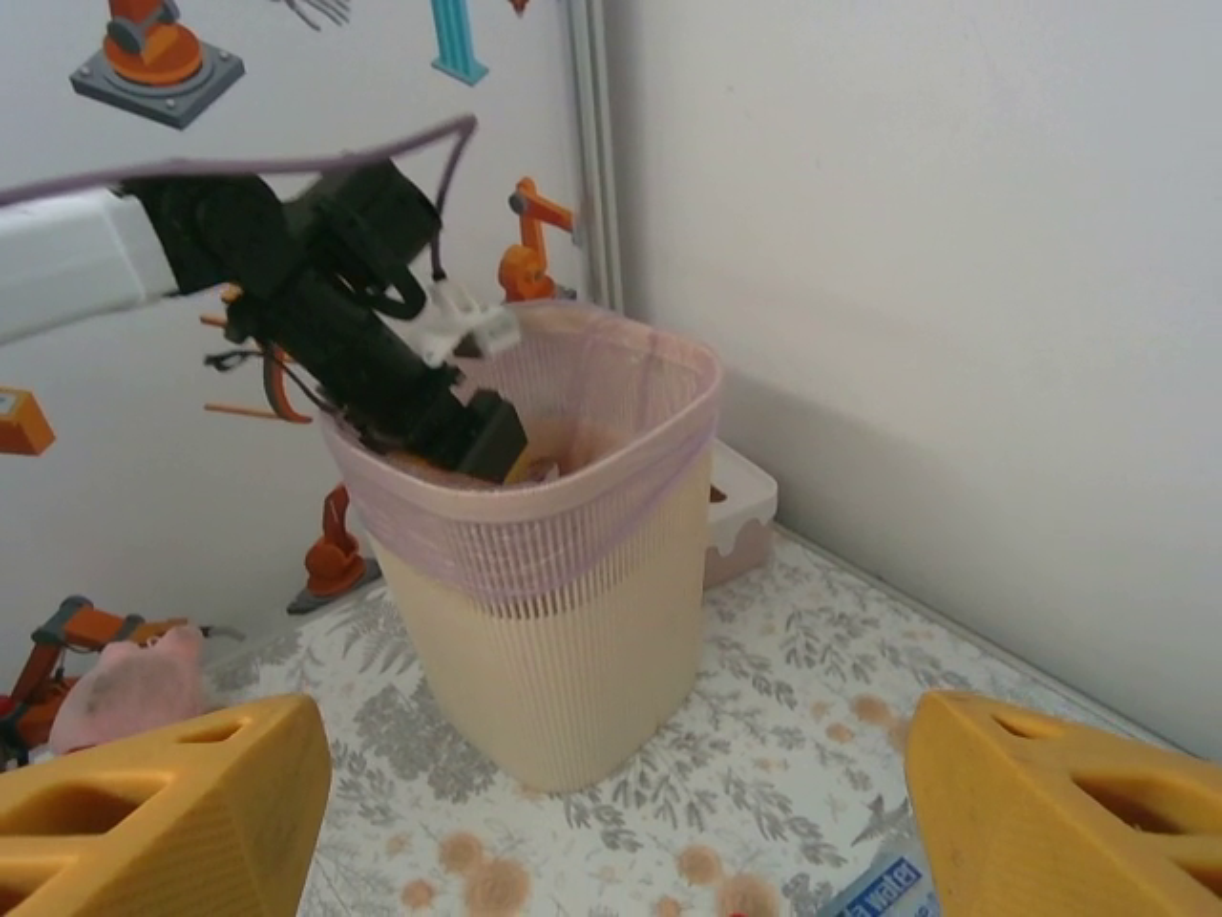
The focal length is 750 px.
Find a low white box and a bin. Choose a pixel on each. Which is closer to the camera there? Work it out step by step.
Low white box: pixel (741, 507), depth ≈ 74.1 cm
Bin: pixel (554, 633), depth ≈ 47.8 cm
Compare the depths: 47.8 < 74.1
Closer to the camera: bin
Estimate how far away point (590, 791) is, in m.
0.583
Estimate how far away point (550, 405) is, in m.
0.658
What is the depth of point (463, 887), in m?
0.527
